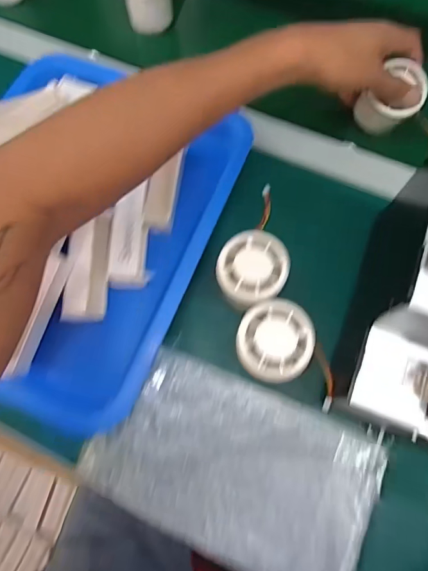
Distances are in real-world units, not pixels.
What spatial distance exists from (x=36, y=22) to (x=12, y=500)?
855 mm

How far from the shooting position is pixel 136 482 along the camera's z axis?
0.337 m

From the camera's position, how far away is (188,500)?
1.092ft

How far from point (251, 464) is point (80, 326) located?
0.182 metres

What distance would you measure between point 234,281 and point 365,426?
163mm

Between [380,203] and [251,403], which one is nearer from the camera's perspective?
[251,403]

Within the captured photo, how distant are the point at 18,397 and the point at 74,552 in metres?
0.293

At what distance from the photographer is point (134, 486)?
33.6 centimetres

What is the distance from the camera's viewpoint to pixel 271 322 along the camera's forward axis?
12.47 inches

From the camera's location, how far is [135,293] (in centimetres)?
37.6

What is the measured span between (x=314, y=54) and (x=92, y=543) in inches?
22.92

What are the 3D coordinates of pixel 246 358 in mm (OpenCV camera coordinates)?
(24, 53, 311)

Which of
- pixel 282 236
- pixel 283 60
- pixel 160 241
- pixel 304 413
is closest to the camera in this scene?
pixel 283 60

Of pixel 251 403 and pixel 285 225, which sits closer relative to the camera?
pixel 251 403

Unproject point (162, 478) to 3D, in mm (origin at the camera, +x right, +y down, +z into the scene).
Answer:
(-41, 152, 338)

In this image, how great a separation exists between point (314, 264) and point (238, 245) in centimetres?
13.2

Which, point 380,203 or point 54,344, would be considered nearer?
point 54,344

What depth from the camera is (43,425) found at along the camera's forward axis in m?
0.340

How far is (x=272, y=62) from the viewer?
0.303m

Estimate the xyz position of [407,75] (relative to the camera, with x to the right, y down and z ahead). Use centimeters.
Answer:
(19.2, -20.9, 38.5)

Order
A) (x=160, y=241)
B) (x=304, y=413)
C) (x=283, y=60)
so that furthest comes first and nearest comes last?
(x=160, y=241) → (x=304, y=413) → (x=283, y=60)

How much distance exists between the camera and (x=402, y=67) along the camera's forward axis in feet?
1.260

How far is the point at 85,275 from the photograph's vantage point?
356mm
